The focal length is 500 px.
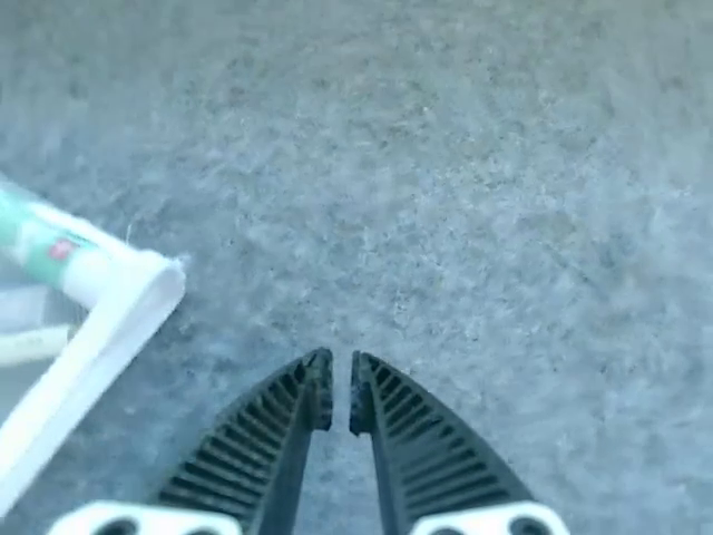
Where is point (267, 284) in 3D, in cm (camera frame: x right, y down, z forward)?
(-3.9, 0.7, 19.3)

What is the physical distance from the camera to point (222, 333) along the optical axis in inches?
7.27

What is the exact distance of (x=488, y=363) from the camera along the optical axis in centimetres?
17.3

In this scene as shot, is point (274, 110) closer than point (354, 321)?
No

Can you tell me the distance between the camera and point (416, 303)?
185 millimetres

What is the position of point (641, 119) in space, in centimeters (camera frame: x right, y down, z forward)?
(12.0, -6.5, 22.3)

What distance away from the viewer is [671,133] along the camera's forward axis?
218mm

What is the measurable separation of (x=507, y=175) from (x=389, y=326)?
8.4cm

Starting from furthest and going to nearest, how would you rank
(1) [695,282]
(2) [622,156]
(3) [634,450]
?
(2) [622,156] → (1) [695,282] → (3) [634,450]

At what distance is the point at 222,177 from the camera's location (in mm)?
220

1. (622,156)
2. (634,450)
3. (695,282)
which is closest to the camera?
(634,450)

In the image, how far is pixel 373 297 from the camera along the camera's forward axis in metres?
0.188

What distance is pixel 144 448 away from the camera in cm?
16.8

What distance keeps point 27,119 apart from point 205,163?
0.099 metres

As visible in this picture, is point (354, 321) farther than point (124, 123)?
No

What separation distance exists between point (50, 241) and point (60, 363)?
0.048 metres

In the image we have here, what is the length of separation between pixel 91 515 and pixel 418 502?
1.87 inches

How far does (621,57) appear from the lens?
0.795ft

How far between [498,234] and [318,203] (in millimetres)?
75

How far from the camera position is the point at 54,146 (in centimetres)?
23.5

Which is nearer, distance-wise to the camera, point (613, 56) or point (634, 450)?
point (634, 450)

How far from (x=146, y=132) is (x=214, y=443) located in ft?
0.623

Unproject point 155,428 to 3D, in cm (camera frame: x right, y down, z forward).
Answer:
(-7.2, 5.4, 17.0)
